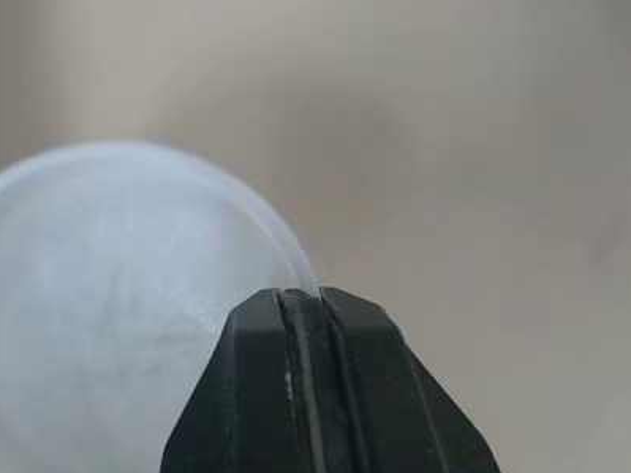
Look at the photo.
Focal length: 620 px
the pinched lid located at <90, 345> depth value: 10.2 centimeters
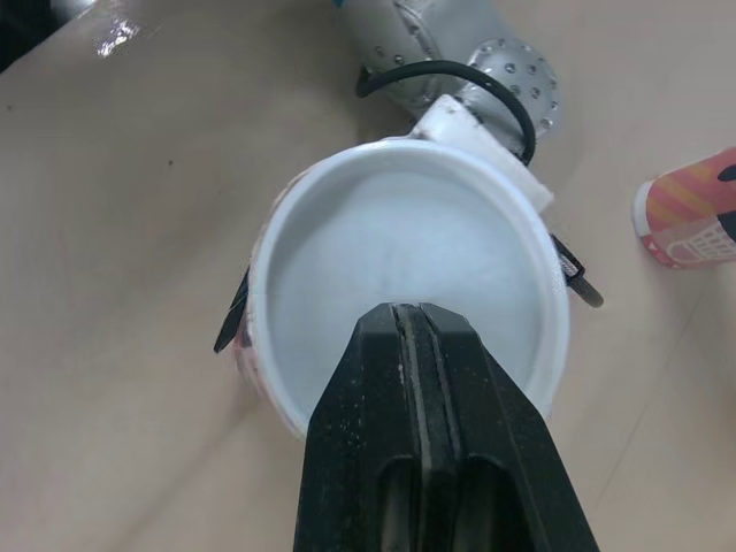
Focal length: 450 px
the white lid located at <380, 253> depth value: 10.5 centimeters
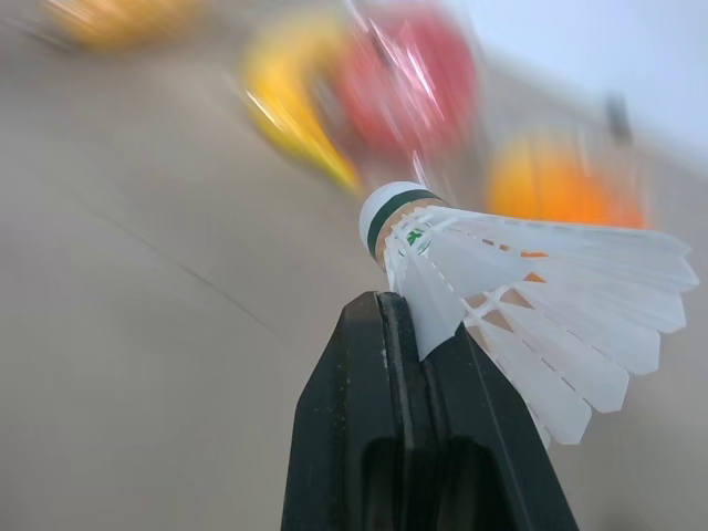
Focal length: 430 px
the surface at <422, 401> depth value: 6.1 centimeters
